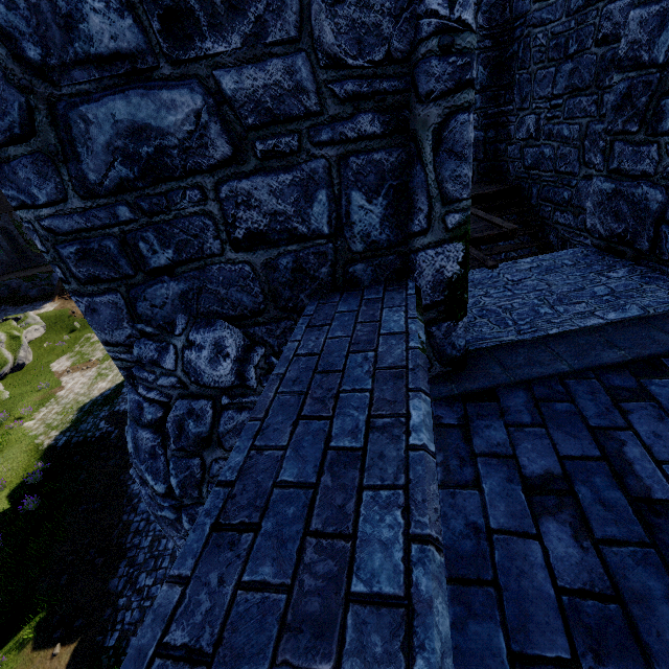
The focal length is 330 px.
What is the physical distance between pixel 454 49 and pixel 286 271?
73.2 inches

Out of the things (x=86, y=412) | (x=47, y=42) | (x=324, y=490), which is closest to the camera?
(x=324, y=490)

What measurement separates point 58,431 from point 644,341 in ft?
79.8

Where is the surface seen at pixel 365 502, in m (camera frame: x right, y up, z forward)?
(0.12, -0.65, 1.31)

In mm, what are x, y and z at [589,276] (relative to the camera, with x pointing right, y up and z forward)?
(3314, 755, 4355)

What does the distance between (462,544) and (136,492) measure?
16.4 m

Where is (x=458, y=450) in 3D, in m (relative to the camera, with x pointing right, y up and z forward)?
(0.97, -0.91, 2.62)

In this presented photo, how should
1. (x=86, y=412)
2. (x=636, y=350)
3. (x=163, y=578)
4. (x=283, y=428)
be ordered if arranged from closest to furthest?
(x=283, y=428), (x=636, y=350), (x=163, y=578), (x=86, y=412)

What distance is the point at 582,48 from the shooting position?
21.0 feet

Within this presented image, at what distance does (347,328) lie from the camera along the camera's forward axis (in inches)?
96.2

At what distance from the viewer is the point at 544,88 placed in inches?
298

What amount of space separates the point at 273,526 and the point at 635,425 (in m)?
2.78

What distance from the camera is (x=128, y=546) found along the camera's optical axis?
12469mm

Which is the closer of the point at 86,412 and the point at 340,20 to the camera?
the point at 340,20

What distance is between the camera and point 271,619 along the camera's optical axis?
104 centimetres

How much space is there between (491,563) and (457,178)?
8.26 ft

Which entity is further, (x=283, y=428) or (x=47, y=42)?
(x=47, y=42)

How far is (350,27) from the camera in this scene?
2.12 metres

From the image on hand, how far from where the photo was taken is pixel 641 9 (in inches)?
147

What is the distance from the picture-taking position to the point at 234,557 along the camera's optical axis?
1.22 meters

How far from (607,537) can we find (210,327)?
10.4ft

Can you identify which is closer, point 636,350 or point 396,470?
point 396,470

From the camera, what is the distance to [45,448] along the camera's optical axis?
17.5 m
